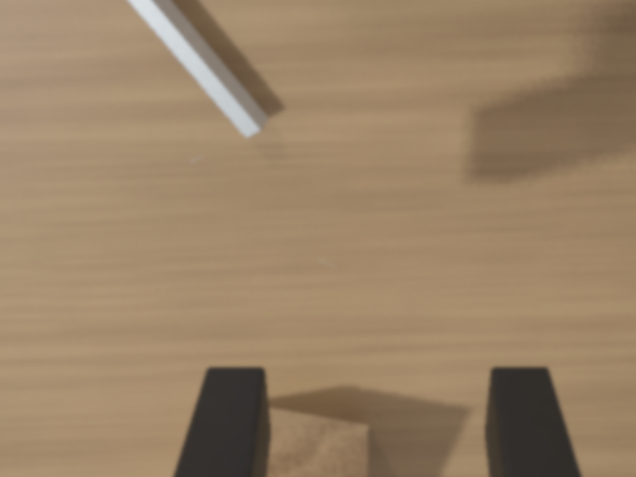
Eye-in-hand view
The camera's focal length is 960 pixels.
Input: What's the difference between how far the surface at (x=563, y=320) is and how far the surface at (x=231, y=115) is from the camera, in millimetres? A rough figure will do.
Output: 31 mm
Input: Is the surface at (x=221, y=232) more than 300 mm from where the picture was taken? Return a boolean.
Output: false
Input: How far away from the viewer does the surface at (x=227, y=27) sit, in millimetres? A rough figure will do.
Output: 154 mm
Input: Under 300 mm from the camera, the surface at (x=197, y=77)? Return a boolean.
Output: true
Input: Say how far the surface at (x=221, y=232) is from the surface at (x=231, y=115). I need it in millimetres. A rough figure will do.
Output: 29 mm
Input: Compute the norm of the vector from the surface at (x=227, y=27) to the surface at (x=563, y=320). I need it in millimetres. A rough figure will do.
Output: 88 mm
